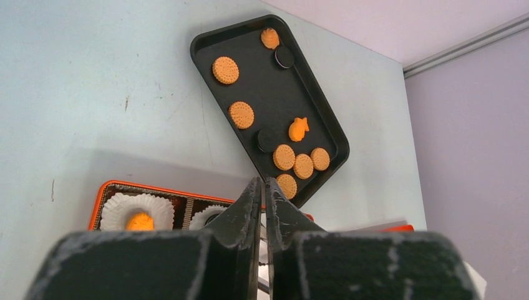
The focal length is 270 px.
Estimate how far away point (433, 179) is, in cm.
80.6
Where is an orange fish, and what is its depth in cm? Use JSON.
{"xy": [298, 127], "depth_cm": 52.7}
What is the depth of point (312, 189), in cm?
51.8
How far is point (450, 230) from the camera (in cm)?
75.9
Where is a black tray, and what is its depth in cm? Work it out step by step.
Pixel: (281, 93)
Opposite edges: (230, 26), (322, 183)
Size in pixels = √((322 − 230)² + (183 − 26)²) = 182 px
Real size ≈ 34.1 cm
Distance = focal length × real size ÷ size in pixels = 270 × 34.1 ÷ 182 = 50.6 cm
